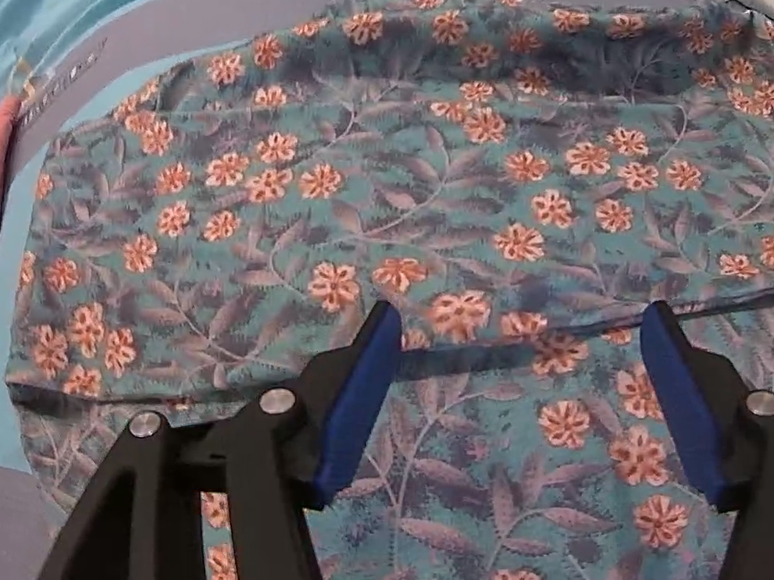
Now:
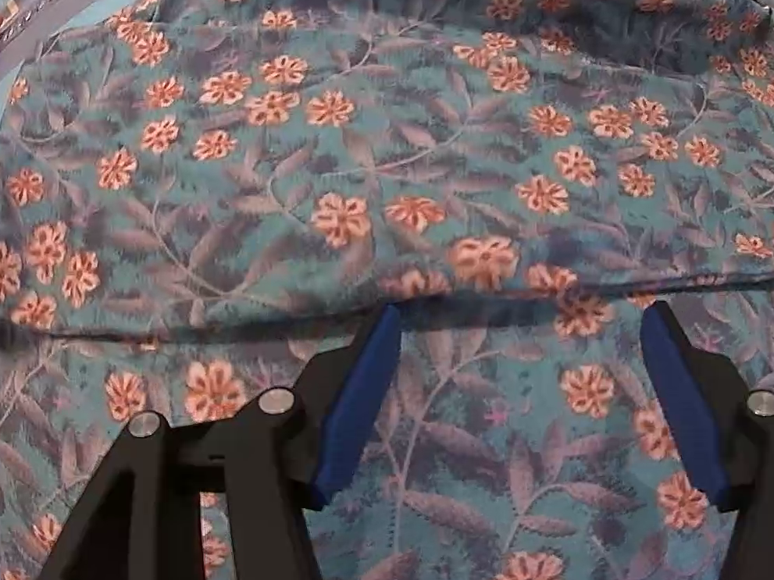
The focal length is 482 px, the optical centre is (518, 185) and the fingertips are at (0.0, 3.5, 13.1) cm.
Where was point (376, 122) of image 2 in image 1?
[361, 190]
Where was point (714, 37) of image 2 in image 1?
[695, 50]
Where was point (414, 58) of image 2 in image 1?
[394, 122]
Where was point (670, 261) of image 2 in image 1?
[647, 293]
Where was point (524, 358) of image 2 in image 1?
[504, 398]
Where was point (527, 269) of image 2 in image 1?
[499, 319]
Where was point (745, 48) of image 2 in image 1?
[729, 56]
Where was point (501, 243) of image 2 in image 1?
[475, 296]
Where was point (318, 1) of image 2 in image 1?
[303, 74]
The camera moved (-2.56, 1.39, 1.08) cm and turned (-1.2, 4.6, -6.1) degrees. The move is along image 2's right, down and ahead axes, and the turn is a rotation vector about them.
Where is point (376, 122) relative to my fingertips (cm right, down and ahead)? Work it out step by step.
Same point in image 1: (361, 190)
Lens distortion: small
Corrected for the turn = (361, 190) rotated by (1.2, -4.6, 6.1) degrees = (318, 161)
Shift in x = 318 - 376 = -58 px
Pixels from centre = 318 - 518 = -200 px
Depth = (focal length × move right - pixels from centre × move ahead) / shift = (482 × (-2.56) - (-200) × 1.08) / (-58) = (-1233.92 - (-216)) / (-58) = -1017.92 / (-58) = 17.6 cm
Right of the camera ≈ -5.4 cm
Down from the camera ≈ -2.3 cm
Offset = (right, down, depth) - fingertips = (-5.4, -2.3, 17.6) - (0.0, 3.5, 13.1) = (-5.4, -5.8, 4.5) cm
Would closing now pinch that exact spot? no
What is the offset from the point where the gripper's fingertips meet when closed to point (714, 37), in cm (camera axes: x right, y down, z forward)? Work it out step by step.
Same point in image 1: (695, 50)
Lens distortion: too large to triangulate
Estimated depth ≈ 26.6 cm
Right of the camera ≈ 11.9 cm
Down from the camera ≈ -9.0 cm
Offset = (right, down, depth) - fingertips = (11.9, -9.0, 26.6) - (0.0, 3.5, 13.1) = (11.9, -12.5, 13.5) cm
Would closing now pinch that exact spot? no
